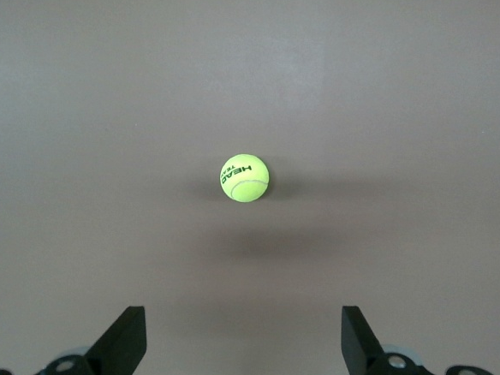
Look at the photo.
### For the yellow-green tennis ball at (244, 174), give the up-or-down offset from the gripper's boresight in the wrist image. Measure in centimeters. Roughly is fine.
up by 5 cm

### How far in front of the end effector tip, along its axis, is the yellow-green tennis ball at (244, 174)? Measure in centimeters. Roughly is fine.
around 27 cm

### To center the gripper on the yellow-green tennis ball at (244, 174), go left or right?
left

